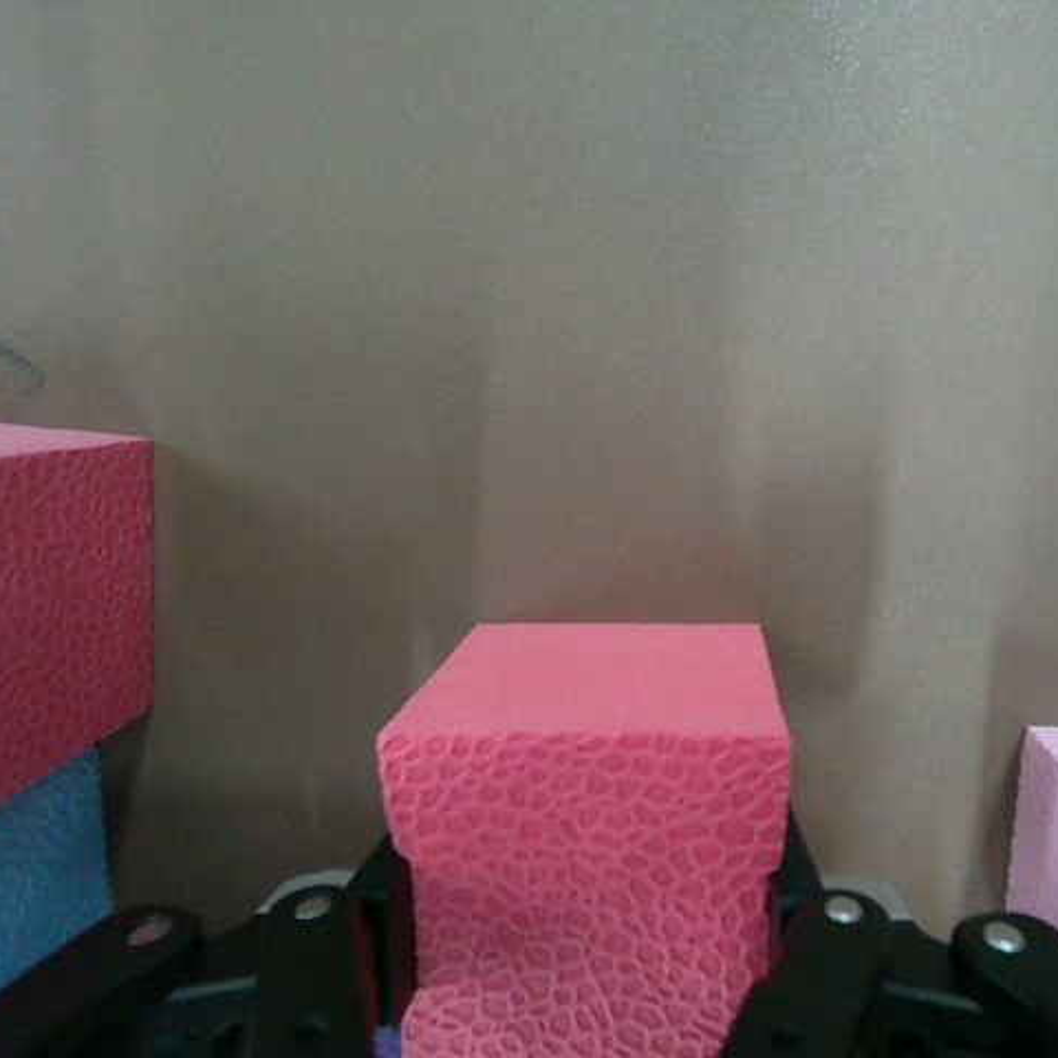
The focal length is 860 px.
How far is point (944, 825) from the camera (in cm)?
18.4
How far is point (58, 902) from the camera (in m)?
0.181
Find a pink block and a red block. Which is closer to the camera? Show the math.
Pink block: at (587, 776), depth ≈ 12.5 cm
Red block: at (47, 508), depth ≈ 15.1 cm
Compare the depths: 12.5 < 15.1
Closer: pink block
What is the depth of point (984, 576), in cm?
17.4
